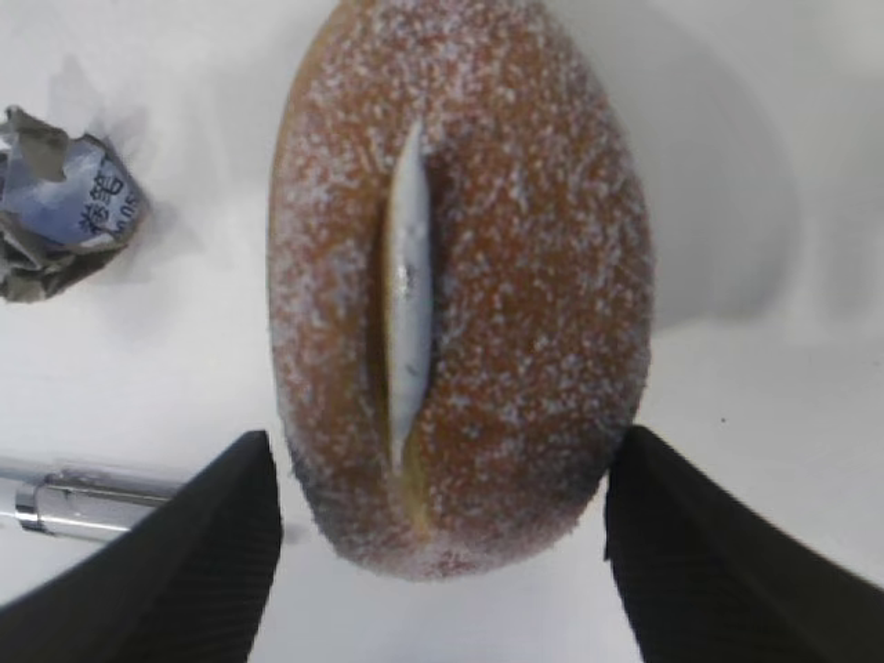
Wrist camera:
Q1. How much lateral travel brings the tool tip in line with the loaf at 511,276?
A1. Right by 0.010 meters

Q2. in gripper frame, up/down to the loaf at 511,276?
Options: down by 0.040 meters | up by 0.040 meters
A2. up by 0.040 meters

